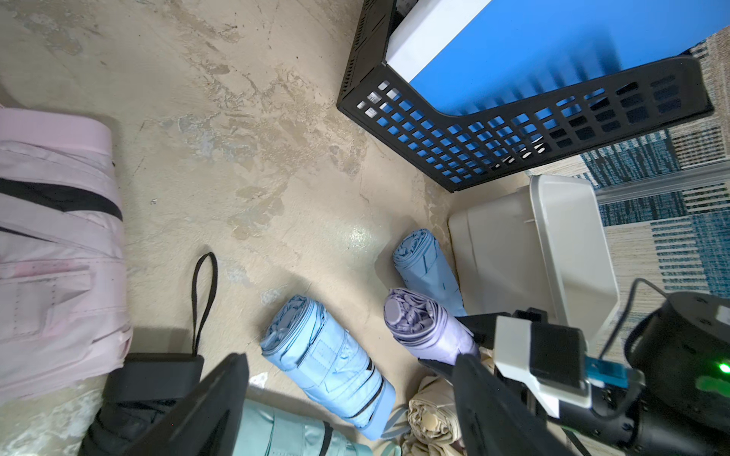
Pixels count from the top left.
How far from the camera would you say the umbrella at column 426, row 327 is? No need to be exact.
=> 22 cm from the camera.
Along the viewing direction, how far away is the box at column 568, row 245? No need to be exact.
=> Around 48 cm.
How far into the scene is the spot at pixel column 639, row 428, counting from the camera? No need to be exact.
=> About 18 cm from the camera.
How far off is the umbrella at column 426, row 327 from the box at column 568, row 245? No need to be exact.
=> It's about 44 cm.
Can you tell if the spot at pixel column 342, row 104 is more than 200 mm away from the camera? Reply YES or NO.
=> YES.
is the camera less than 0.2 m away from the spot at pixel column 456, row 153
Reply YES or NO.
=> NO.
